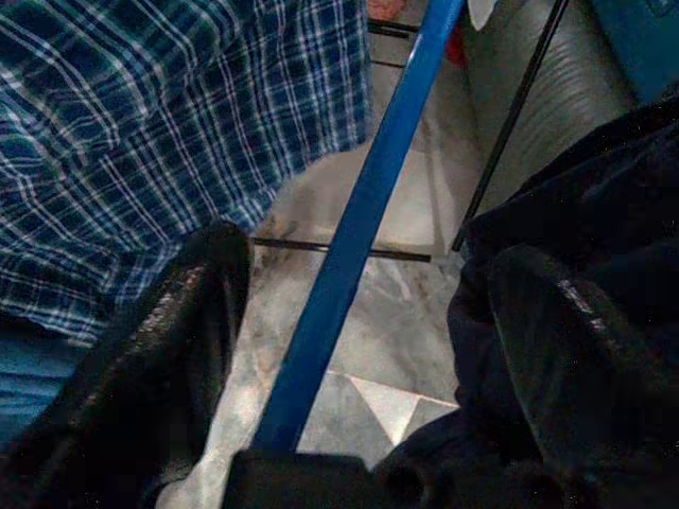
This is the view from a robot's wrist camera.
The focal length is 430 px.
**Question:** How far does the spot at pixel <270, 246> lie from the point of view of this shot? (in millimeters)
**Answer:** 891 mm.

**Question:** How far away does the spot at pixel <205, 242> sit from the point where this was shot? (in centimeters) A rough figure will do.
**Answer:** Its depth is about 8 cm.

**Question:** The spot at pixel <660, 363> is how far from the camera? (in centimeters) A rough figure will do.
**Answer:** 6 cm.

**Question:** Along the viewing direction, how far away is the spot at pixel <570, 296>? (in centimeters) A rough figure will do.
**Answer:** Estimated at 7 cm.

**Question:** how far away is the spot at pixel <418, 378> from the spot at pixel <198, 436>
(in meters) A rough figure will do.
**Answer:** Roughly 0.80 m in a straight line.

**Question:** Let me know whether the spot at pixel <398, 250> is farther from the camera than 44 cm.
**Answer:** Yes

